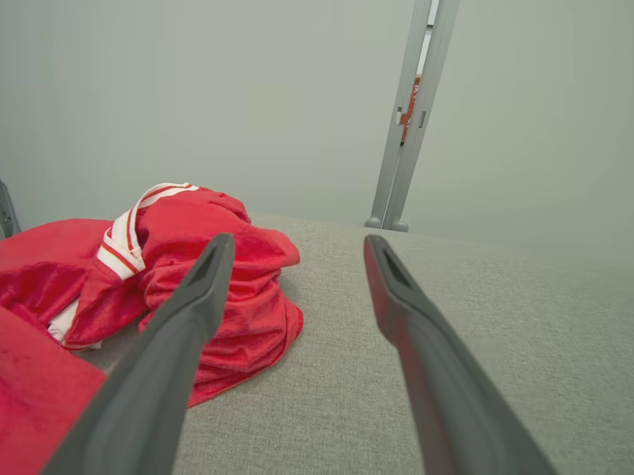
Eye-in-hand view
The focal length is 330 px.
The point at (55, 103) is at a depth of 0.683 m.
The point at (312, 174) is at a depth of 0.768 m.
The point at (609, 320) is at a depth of 0.342 m.
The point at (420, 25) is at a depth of 0.619 m.
